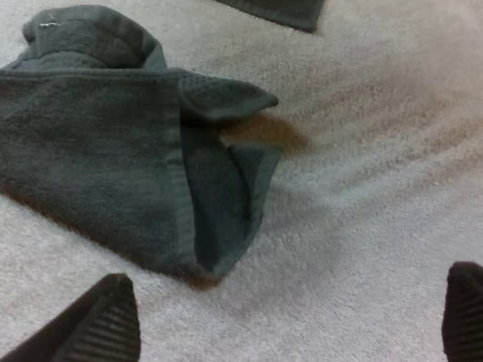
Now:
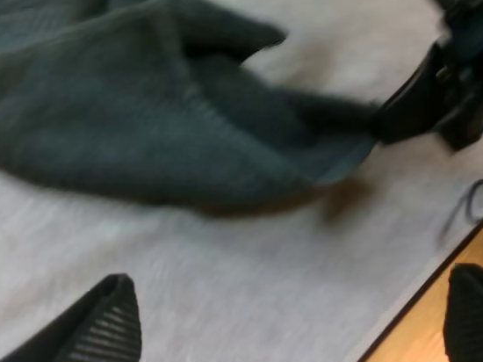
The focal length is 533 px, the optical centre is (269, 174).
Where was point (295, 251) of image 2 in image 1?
[403, 273]
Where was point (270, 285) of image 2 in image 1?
[376, 303]
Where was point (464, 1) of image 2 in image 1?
out of view
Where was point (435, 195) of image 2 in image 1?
out of view
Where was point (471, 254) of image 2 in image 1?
out of view
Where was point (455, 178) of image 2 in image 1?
out of view
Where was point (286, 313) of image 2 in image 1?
[394, 330]
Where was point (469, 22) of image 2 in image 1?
out of view
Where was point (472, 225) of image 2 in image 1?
out of view
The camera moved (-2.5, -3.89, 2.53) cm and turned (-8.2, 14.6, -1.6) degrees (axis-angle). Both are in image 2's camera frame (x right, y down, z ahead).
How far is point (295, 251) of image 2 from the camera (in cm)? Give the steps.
In image 1: (403, 273)
Lens distortion: small
With the camera's turn undone = (403, 273) rotated by (8.2, -14.6, 1.6) degrees = (262, 195)
Shift in y = 195 - 251 = -56 px
Pixels from centre = 195 - 174 = 21 px
Depth = (focal length * move down - pixels from centre * move ahead) / shift = (533 * (-3.89) - 21 * 2.53) / (-56) = (-2073.37 - 53.13) / (-56) = -2126.5 / (-56) = 38.0 cm
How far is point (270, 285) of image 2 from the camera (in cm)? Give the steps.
In image 1: (376, 303)
Lens distortion: small
With the camera's turn undone = (376, 303) rotated by (8.2, -14.6, 1.6) degrees = (235, 224)
Shift in y = 224 - 285 = -61 px
Pixels from centre = 224 - 174 = 50 px
Depth = (focal length * move down - pixels from centre * move ahead) / shift = (533 * (-3.89) - 50 * 2.53) / (-61) = (-2073.37 - 126.5) / (-61) = -2199.87 / (-61) = 36.1 cm
